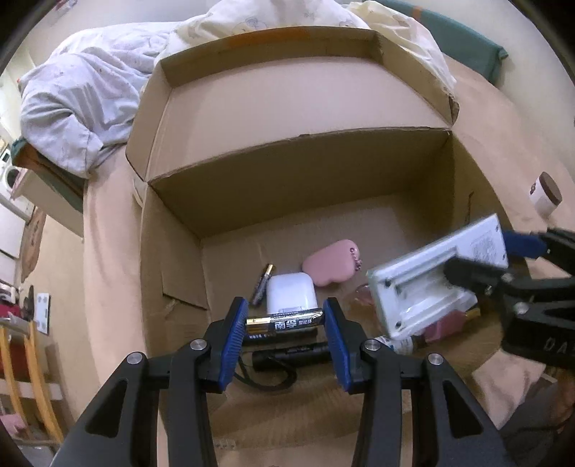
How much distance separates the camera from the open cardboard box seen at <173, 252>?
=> About 6in
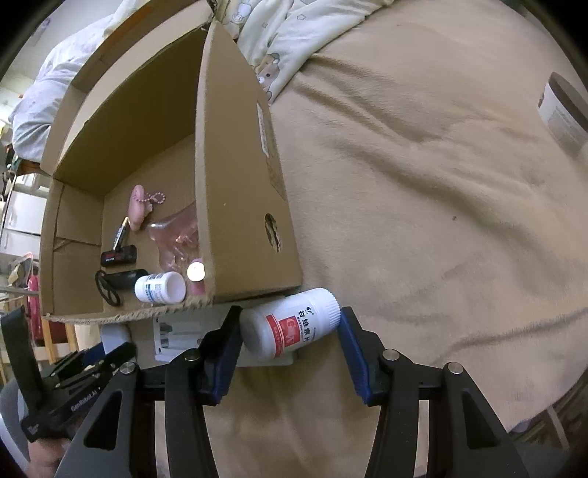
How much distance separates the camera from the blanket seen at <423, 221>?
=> About 5in
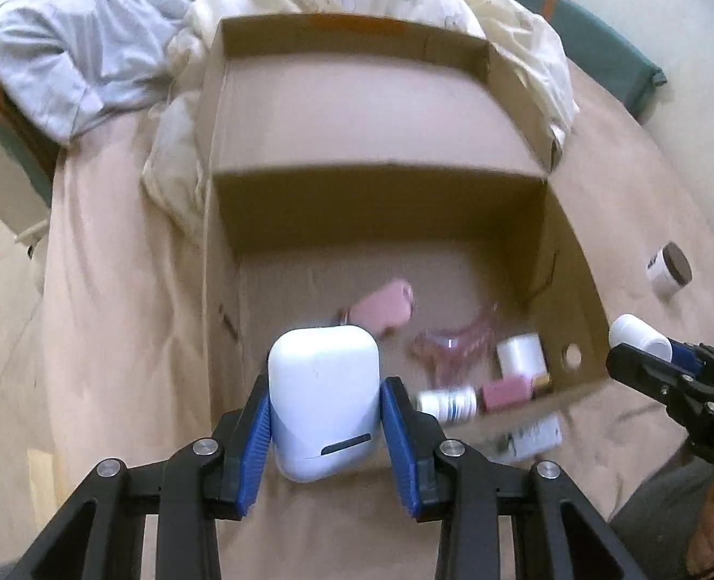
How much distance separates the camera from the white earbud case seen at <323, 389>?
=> About 4in
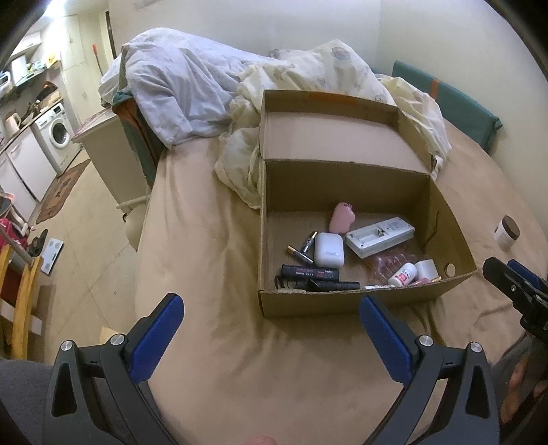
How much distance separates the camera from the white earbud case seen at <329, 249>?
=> About 11in
